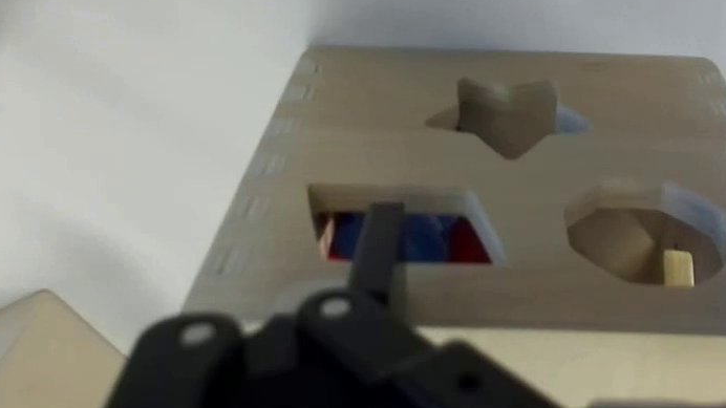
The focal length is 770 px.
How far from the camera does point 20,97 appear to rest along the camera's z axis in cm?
28.7

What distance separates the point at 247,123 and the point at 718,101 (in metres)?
0.161

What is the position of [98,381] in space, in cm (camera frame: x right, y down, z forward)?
(-10.9, 7.3, 34.6)

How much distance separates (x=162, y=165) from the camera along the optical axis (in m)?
0.298

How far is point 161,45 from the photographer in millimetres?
267

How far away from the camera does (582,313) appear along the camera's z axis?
0.499 ft

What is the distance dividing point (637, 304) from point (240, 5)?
16.3 cm

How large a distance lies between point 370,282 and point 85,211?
21.6cm

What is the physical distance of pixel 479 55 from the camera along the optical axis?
249 millimetres

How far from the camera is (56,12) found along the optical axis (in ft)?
0.868

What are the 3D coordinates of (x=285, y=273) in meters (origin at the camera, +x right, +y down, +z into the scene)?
(-0.016, 0.014, 0.166)

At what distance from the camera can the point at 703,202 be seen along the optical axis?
0.181 metres

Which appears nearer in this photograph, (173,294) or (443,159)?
(443,159)

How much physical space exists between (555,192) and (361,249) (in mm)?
67

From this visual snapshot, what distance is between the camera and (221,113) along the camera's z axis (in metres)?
0.281

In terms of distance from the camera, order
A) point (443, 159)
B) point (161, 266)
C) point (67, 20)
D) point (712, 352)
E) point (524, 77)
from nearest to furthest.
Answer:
1. point (712, 352)
2. point (443, 159)
3. point (524, 77)
4. point (67, 20)
5. point (161, 266)

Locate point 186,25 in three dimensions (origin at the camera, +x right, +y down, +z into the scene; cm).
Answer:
(-5.8, -6.0, 26.2)

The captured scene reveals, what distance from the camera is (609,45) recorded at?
0.808ft

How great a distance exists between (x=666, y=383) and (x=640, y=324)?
0.045 ft

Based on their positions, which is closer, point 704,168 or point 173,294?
point 704,168

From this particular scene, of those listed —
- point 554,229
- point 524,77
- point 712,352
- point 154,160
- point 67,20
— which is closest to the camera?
point 712,352

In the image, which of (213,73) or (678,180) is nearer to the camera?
(678,180)

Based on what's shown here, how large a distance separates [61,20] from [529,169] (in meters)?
0.167
